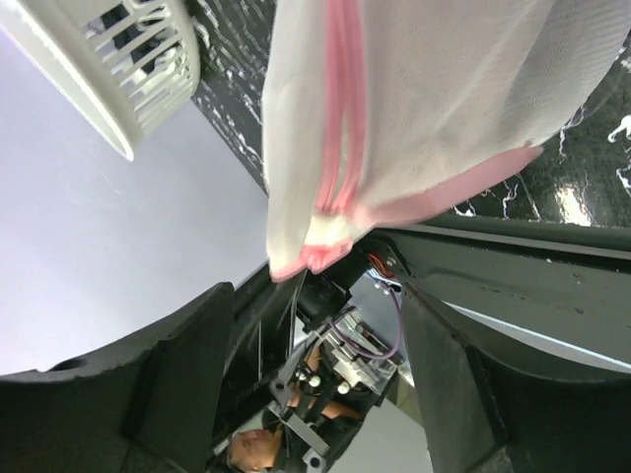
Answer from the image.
Compute the depth of pixel (438, 379) in camera coordinates. Use inches.

Approx. 4.0 inches

Compute the depth of pixel (191, 129) in camera coordinates. Use inches.

Approx. 29.5 inches

Compute the depth of pixel (466, 267) in camera coordinates. Use inches.

Approx. 16.9 inches

Compute the depth of pixel (564, 210) in camera coordinates. Use inches.

Approx. 10.9 inches

Compute the depth of pixel (357, 310) in camera coordinates. Use inches.

Approx. 37.1 inches

Compute the depth of pixel (140, 413) in camera coordinates. Use inches.

Approx. 2.8 inches

How far is pixel (380, 439) from where the picture was taken? Use inches.

Approx. 94.9 inches

